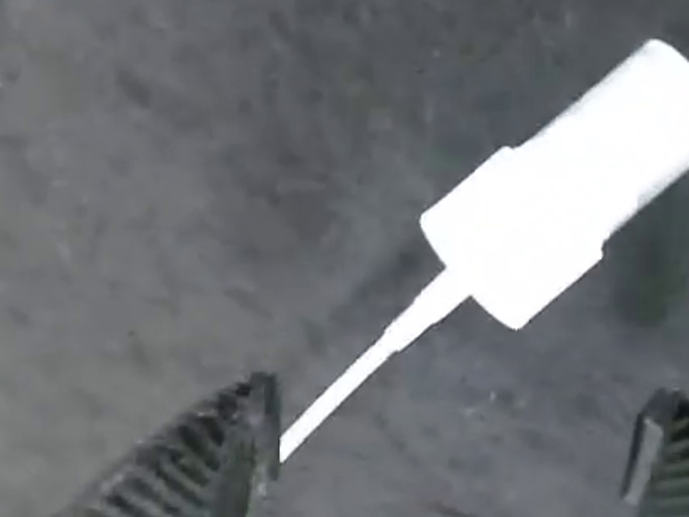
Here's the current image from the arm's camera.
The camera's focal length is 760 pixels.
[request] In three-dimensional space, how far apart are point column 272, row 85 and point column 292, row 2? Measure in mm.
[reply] 13 mm.
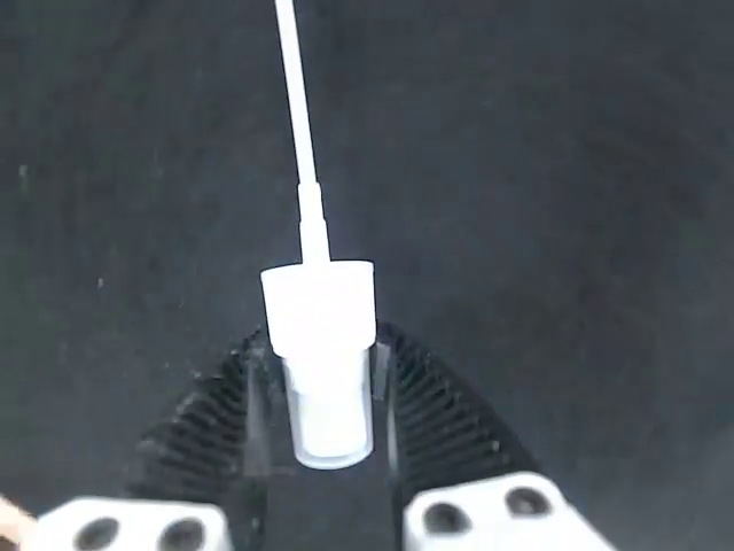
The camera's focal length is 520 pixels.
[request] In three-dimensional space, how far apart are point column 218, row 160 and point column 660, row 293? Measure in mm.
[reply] 138 mm.
